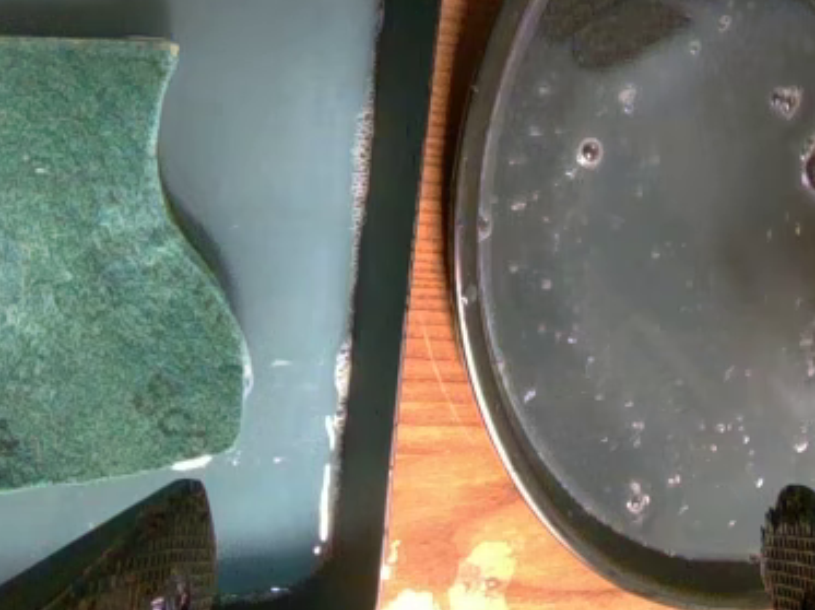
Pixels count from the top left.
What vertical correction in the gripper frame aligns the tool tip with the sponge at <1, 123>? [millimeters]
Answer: up 25 millimeters
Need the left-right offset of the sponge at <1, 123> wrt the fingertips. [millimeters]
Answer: left 130 millimeters
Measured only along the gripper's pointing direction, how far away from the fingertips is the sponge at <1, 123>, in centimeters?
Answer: 11.4 centimeters
